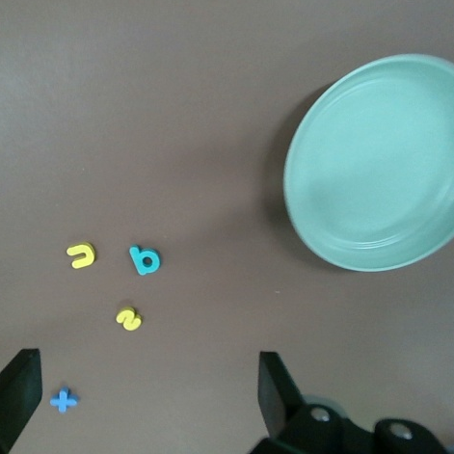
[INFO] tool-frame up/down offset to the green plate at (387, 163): 9.5 centimeters up.
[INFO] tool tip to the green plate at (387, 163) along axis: 20.8 centimeters.
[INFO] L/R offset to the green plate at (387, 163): 21.8 centimeters to the right.
